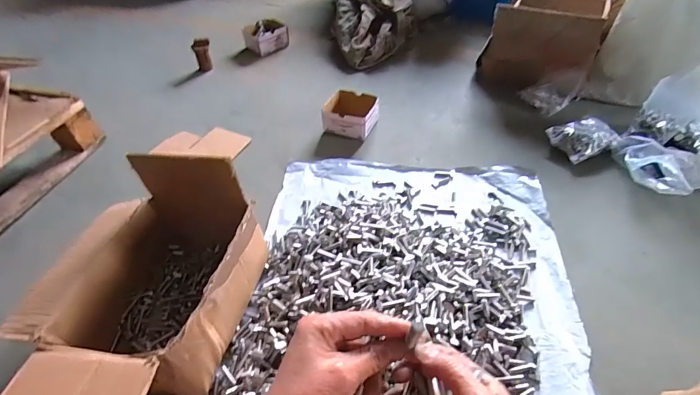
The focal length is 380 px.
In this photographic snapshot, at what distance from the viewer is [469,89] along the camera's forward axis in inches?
54.96

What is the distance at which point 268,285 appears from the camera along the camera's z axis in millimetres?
817

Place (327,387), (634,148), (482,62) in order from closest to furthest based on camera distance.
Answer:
(327,387), (634,148), (482,62)

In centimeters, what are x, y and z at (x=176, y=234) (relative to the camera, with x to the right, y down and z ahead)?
(-39.2, 8.3, 86.2)

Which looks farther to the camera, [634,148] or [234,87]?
[234,87]

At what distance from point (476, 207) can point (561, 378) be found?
1.413ft

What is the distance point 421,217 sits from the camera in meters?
0.970

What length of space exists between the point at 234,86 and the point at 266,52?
25.0 centimetres

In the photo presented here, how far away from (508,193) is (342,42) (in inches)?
38.02

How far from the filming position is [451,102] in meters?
1.333

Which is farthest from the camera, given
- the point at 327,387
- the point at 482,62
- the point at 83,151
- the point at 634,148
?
the point at 482,62

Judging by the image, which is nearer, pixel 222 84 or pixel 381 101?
pixel 381 101

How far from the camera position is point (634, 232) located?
93.0cm

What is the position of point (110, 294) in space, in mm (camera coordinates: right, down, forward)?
(-464, 188, 741)

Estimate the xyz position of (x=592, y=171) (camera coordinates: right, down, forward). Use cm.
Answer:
(71.9, -7.6, 110.1)

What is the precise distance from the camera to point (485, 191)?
1027mm

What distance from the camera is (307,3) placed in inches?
78.83

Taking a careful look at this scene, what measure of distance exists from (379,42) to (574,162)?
88.0cm

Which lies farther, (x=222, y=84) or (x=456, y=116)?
(x=222, y=84)

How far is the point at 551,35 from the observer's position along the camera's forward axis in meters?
1.227

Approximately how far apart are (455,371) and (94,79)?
2057 mm

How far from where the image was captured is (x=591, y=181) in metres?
1.044

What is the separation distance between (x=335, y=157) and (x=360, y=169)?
0.331 ft
